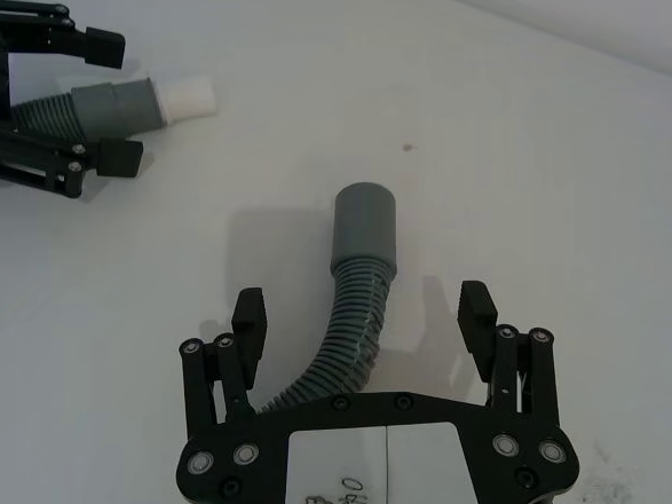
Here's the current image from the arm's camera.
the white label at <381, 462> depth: 102 mm.
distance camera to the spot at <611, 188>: 235 mm.
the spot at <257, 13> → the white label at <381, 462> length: 280 mm.
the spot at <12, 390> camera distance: 170 mm.
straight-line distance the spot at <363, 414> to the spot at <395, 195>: 132 mm.
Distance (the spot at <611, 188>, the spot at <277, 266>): 182 mm.
